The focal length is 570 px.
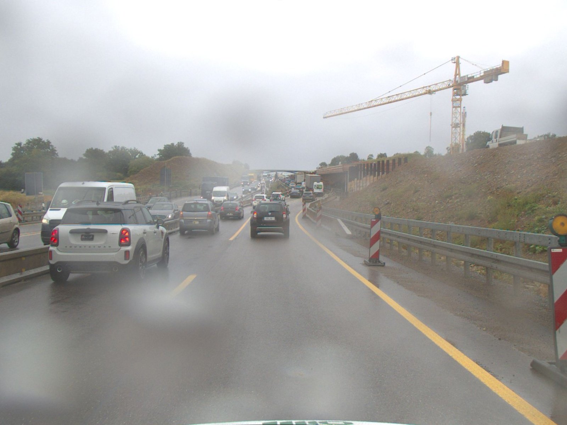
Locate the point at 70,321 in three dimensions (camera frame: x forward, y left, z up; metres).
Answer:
(10.33, 3.86, -1.89)

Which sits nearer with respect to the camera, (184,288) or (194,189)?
(184,288)

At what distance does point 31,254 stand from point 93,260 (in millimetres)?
1151

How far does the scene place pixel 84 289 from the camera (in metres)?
10.5

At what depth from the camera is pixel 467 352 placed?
5912mm

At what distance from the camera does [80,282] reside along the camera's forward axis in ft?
33.9

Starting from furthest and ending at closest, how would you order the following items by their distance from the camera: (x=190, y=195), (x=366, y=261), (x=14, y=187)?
(x=190, y=195) > (x=366, y=261) > (x=14, y=187)

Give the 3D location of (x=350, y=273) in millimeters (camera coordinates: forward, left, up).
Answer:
(15502, -1815, -1581)

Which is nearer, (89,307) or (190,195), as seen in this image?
(89,307)

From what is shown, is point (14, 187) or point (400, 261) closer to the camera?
point (14, 187)

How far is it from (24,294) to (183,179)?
17.6 m

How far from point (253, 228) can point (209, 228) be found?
10.9 ft

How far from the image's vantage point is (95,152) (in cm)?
1043

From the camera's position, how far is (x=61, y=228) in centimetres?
1054

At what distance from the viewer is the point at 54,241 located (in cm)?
1039

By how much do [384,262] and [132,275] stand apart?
289 inches

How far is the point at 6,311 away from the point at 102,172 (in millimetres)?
2906

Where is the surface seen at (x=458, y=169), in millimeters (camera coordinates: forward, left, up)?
(39516, -12009, 2804)

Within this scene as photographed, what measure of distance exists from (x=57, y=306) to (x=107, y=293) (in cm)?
96

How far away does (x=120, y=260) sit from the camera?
33.7 feet

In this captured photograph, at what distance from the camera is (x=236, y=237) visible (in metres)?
27.6

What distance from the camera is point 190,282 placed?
38.2 feet

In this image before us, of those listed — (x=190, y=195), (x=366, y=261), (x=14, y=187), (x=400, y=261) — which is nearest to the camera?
(x=14, y=187)
